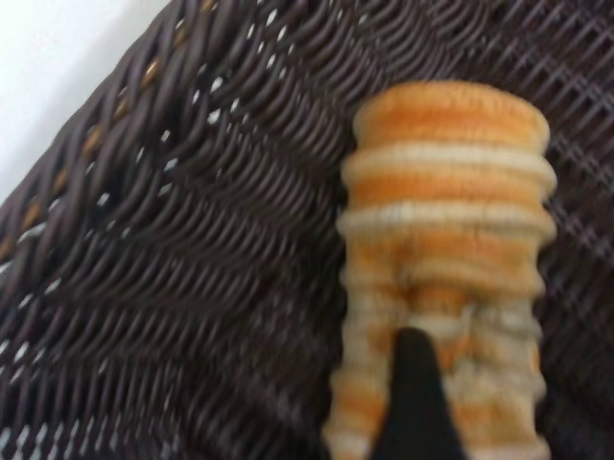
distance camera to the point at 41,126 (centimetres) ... 24.4
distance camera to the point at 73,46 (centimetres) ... 24.7
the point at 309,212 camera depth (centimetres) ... 23.3
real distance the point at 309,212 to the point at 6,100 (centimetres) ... 13.5
